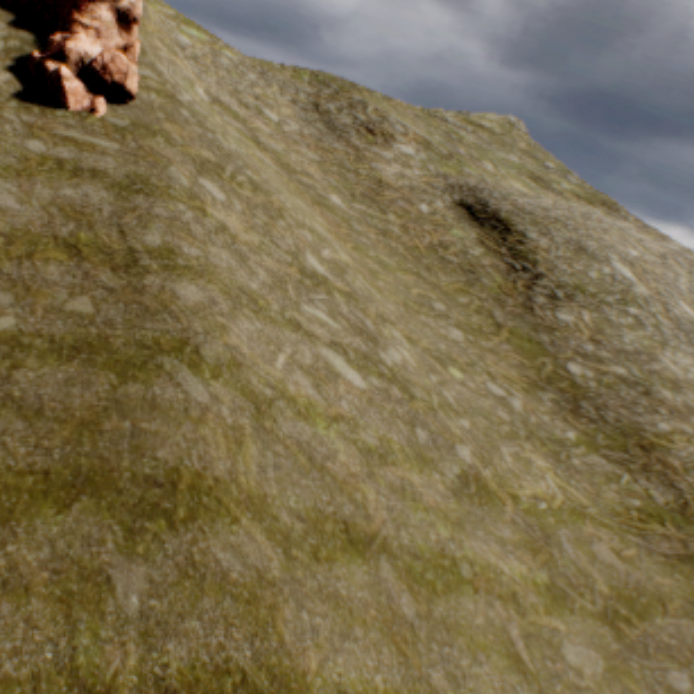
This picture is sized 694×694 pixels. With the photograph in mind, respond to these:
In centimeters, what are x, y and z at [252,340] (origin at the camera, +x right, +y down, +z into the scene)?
(-230, -22, 1671)

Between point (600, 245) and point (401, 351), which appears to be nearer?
point (401, 351)

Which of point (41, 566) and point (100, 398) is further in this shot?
point (100, 398)

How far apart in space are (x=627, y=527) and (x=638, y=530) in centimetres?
41

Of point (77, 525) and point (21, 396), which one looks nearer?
point (77, 525)

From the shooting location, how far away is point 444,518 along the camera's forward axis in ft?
57.2

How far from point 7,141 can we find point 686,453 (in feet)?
77.0

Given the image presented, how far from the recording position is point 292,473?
14628mm

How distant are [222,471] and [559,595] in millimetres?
9311

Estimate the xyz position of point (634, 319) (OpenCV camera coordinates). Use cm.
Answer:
(1246, -145, 3489)

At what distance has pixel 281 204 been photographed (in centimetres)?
2370

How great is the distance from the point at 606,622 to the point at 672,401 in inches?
533

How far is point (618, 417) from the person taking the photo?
27437 millimetres

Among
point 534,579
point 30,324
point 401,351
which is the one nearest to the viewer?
point 30,324

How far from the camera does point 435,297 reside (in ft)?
98.9

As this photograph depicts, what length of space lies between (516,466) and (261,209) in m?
10.7

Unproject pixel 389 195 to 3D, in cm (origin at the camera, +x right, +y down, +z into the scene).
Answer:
(195, -794, 3746)

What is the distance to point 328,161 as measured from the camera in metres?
37.1

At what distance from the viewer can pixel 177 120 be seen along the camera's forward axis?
22435 millimetres

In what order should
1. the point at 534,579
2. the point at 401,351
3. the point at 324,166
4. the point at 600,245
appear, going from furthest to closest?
the point at 600,245, the point at 324,166, the point at 401,351, the point at 534,579

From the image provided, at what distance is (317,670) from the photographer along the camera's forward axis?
11.9m

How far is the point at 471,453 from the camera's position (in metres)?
21.2

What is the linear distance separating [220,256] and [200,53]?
26.4 meters
